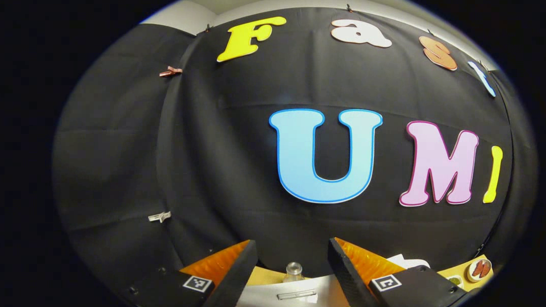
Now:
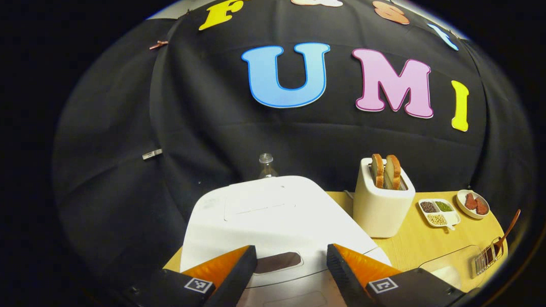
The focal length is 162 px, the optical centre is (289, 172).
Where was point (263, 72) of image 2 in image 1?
[296, 151]
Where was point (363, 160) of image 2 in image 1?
hidden
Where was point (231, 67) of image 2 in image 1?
[255, 131]
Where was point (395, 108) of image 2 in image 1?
[437, 200]
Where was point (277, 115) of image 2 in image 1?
[307, 209]
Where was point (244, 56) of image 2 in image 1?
[272, 119]
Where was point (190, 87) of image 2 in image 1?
[204, 149]
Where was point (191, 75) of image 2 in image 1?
[206, 134]
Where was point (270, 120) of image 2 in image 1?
[298, 212]
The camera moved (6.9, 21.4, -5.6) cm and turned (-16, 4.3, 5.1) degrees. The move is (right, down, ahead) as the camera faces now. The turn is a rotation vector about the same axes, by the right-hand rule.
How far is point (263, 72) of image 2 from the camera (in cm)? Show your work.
In image 1: (296, 151)
Lens distortion: too large to triangulate
Estimated depth ≈ 47.0 cm
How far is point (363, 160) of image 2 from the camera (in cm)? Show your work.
In image 1: hidden, so can't triangulate
Estimated depth ≈ 45.1 cm
